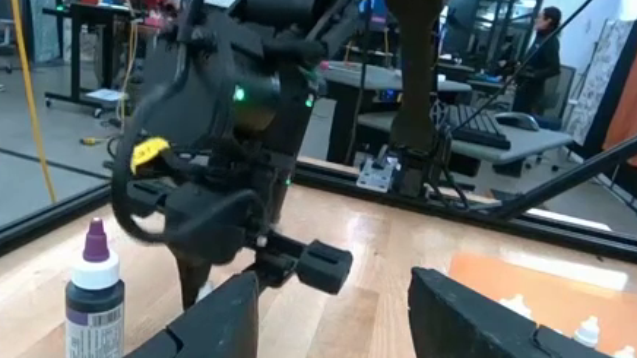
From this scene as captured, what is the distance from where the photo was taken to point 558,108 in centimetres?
410.2

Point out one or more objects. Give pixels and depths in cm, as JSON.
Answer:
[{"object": "purple bottle", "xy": [92, 313], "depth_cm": 26.6}]

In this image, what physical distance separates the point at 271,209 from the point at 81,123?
439.5 cm

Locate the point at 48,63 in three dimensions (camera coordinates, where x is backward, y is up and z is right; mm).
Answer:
(-4705, 1186, -2770)

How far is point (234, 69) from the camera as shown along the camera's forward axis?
26.5 cm

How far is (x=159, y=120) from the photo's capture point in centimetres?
26.1

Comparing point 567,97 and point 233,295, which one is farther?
point 567,97

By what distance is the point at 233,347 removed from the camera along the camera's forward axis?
7.4 centimetres

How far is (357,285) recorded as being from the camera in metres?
0.497

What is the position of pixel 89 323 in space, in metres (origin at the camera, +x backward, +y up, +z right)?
(-0.267, -0.085, -0.135)

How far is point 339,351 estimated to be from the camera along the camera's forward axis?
385 millimetres

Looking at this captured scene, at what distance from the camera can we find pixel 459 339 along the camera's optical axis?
8.0 centimetres

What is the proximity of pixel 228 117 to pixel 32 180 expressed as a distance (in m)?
3.028

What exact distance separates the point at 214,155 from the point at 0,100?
16.850ft

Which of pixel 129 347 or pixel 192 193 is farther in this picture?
pixel 129 347

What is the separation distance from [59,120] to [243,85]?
446.2cm

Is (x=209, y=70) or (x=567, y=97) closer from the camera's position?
(x=209, y=70)

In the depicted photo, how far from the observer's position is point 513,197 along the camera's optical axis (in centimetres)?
74.9
